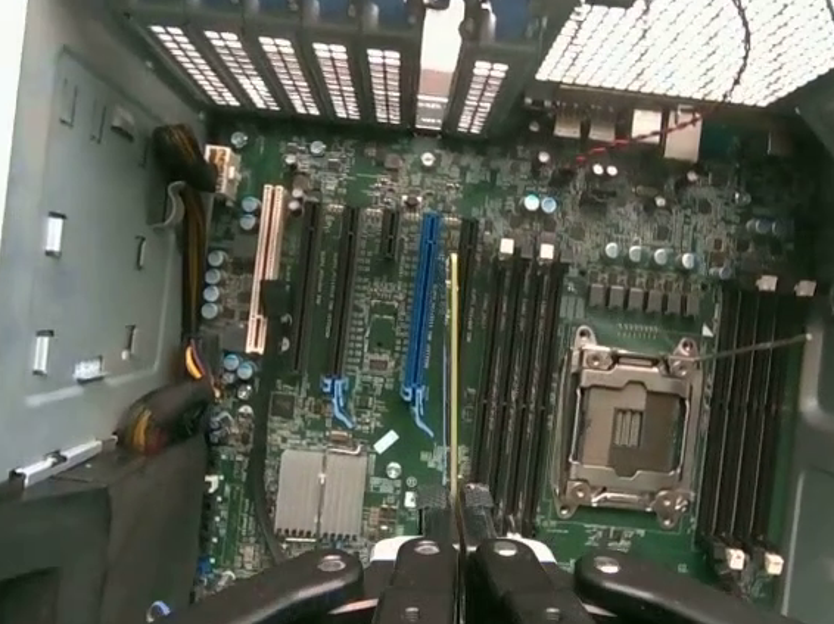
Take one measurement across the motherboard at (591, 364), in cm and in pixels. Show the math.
True span ≈ 31.0 cm
Opposite edges: (219, 358), (798, 368)
Span in the image = √((798 − 219)² + (368 − 358)²) = 579 px
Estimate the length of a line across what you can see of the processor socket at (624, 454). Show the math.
True span ≈ 8.2 cm
Opposite edges: (619, 508), (635, 354)
Span in the image = √((635 − 619)² + (508 − 354)²) = 155 px
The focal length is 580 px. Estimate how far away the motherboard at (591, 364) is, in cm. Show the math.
Distance from the camera = focal length × true span / span in the image = 580 × 31.0 / 579 = 31.1 cm
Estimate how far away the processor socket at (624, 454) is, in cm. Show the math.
Distance from the camera = focal length × true span / span in the image = 580 × 8.2 / 155 = 30.7 cm
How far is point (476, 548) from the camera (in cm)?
11.4
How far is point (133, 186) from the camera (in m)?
0.235
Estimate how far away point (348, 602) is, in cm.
9.6
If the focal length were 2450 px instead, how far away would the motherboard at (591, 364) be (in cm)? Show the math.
Distance from the camera = focal length × true span / span in the image = 2450 × 31.0 / 579 = 131.2 cm
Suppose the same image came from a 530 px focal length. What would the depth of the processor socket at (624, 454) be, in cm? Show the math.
Distance from the camera = focal length × true span / span in the image = 530 × 8.2 / 155 = 28.0 cm
